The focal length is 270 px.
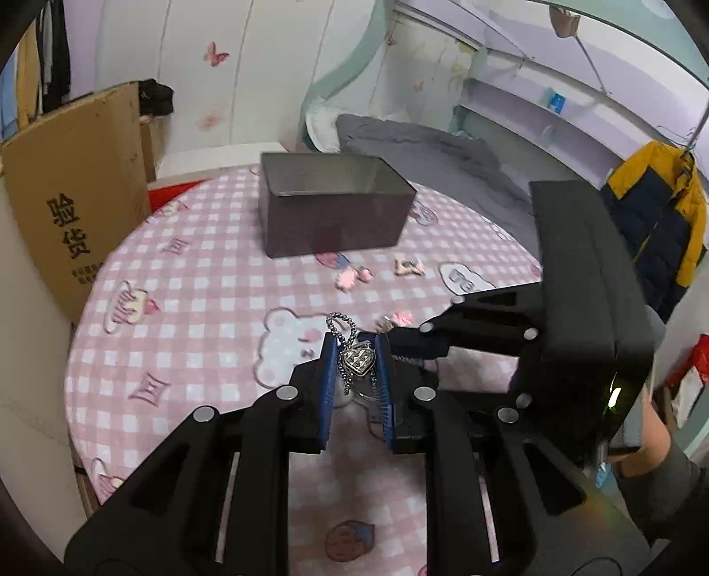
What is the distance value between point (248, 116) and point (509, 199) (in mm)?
1331

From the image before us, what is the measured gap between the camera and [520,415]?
0.202 feet

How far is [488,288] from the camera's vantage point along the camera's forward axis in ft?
0.926

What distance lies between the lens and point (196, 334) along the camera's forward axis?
0.555 feet

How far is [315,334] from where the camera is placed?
197 mm

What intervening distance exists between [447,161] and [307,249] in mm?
1201

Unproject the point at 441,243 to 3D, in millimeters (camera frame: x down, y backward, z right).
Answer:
(-37, -326, 104)

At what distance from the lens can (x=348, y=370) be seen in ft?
0.393

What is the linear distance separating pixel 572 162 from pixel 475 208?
0.877m

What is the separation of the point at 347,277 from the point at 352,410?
0.115 m

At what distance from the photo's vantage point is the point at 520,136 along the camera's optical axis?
1.304 metres

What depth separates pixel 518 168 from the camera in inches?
57.02

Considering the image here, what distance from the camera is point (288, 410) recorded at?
7.1cm

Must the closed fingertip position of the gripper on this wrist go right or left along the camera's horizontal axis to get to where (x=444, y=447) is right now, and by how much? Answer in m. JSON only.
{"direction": "right", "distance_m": 0.022}

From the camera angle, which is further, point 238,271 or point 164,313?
point 238,271

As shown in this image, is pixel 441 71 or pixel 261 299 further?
pixel 441 71

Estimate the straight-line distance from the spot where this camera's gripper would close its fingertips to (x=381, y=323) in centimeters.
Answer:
9.0

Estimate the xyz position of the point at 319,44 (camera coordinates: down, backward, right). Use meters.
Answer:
(-1.140, -1.011, -0.187)

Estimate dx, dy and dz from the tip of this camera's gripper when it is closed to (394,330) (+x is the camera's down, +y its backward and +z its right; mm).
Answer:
(1, -38, 24)

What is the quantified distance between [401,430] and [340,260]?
8.03 inches

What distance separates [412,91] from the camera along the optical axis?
1.433 meters

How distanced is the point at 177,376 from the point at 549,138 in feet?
5.959

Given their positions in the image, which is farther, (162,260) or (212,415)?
(162,260)

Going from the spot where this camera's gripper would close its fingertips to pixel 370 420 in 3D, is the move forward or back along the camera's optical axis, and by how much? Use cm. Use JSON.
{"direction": "forward", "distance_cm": 2.6}

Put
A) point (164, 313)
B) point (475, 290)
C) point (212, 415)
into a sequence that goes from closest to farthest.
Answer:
point (212, 415)
point (164, 313)
point (475, 290)

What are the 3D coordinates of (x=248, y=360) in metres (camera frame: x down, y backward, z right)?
(0.059, -0.168, -0.073)

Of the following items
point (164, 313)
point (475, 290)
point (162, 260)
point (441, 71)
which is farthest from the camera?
point (441, 71)
